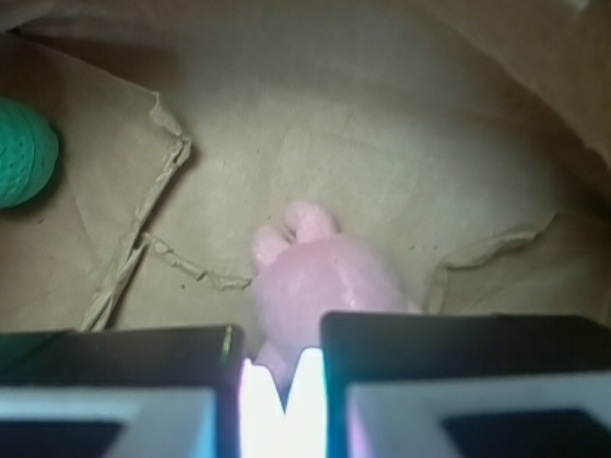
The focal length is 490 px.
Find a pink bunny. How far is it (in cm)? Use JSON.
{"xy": [318, 271], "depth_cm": 13.8}
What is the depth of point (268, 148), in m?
0.178
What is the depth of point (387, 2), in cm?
14.5
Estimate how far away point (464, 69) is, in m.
0.153
